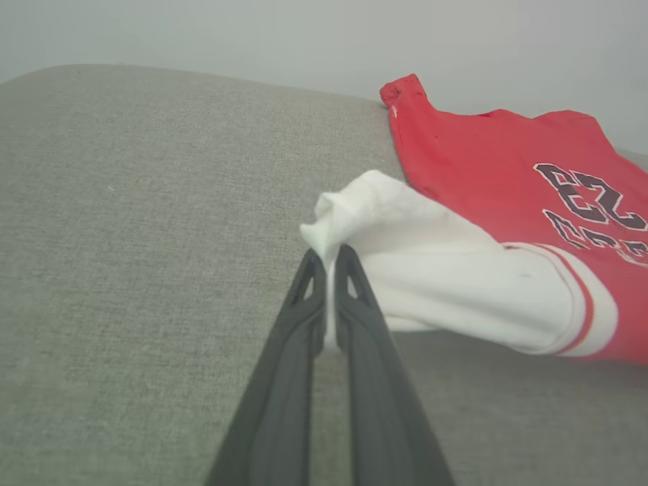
1. Range to point (574, 66)?
About 52.4 centimeters.
2. Range to point (25, 450)?
About 12.1 centimeters.
3. Range to point (183, 52)?
About 52.4 centimeters.
4. Range to point (498, 201)?
About 25.5 centimeters.
5. Range to point (100, 298)?
About 16.2 centimeters.
